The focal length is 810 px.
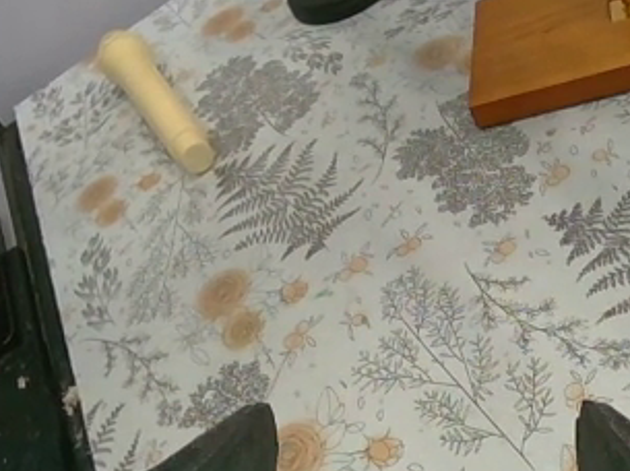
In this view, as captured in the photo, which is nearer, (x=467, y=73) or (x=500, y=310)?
(x=500, y=310)

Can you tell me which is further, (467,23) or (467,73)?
(467,23)

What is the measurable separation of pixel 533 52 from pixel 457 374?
0.751ft

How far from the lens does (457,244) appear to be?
467 mm

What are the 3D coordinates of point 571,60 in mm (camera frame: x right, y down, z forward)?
(158, -108, 495)

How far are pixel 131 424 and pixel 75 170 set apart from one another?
31.8 centimetres

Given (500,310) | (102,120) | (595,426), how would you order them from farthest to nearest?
1. (102,120)
2. (500,310)
3. (595,426)

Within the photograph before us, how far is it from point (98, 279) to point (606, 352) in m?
0.387

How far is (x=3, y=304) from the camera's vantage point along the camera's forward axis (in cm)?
65.0

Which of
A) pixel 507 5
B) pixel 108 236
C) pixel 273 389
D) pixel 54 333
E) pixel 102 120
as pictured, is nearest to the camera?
pixel 273 389

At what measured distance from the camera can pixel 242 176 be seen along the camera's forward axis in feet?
2.031

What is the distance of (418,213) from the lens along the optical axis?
1.643 ft

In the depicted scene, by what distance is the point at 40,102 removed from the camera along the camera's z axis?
888 mm

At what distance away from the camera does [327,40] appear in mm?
697

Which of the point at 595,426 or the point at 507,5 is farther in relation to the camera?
the point at 507,5

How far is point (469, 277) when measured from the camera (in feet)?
1.462

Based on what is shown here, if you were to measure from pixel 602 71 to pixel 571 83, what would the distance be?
0.064 feet

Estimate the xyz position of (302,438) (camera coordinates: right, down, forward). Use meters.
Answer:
(-0.006, 0.108, 0.427)

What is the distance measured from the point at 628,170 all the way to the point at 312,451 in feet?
0.762

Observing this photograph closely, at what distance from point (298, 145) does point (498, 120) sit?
161mm

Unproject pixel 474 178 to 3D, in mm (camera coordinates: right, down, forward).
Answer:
(98, -35, 497)

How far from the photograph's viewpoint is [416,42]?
0.630 m

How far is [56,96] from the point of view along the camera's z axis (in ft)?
2.888
